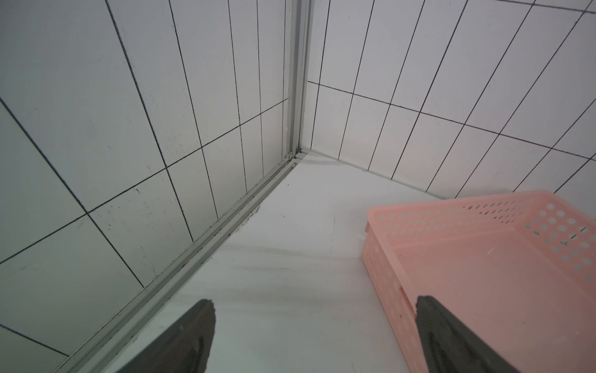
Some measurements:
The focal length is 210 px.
Give the lateral move that would center the gripper on the pink perforated basket at x=386, y=274.
A: 3.8 inches right
B: 3.8 inches left
A
How far does the hand need to go straight ahead to be even with the pink perforated basket at x=386, y=274?
A: 44.4 inches
B: 20.2 inches
C: 4.2 inches
D: 9.2 inches
C
